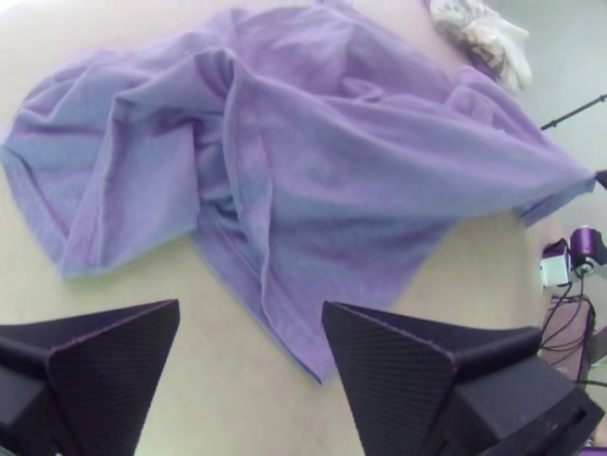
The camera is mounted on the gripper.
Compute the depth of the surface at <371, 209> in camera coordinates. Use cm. 20.6
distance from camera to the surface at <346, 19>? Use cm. 26.0
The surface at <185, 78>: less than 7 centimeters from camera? no
